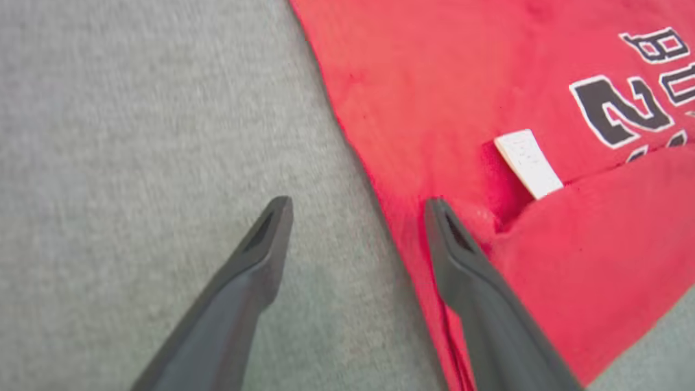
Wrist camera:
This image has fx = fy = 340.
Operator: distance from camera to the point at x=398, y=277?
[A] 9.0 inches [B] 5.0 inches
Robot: B
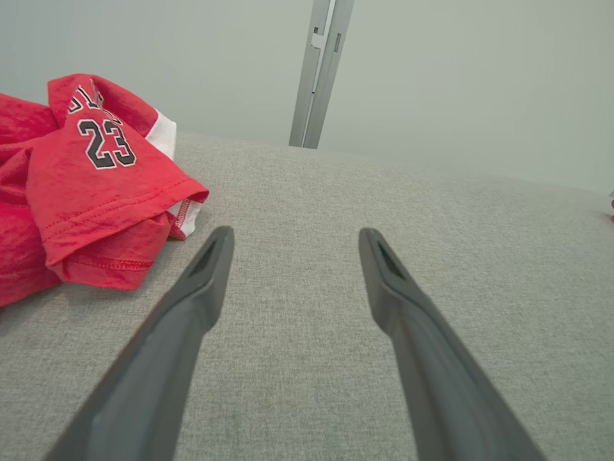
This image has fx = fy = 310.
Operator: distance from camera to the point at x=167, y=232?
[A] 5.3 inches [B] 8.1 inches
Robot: B
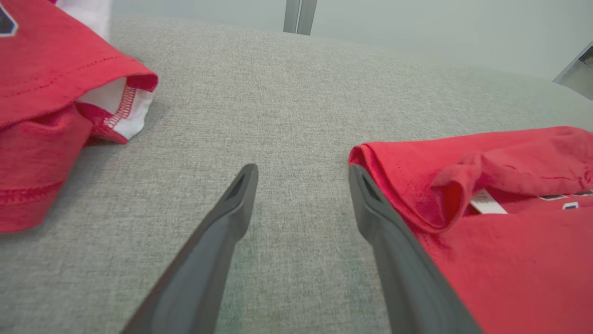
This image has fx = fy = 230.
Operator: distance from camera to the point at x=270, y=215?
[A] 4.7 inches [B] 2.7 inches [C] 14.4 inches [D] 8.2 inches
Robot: A
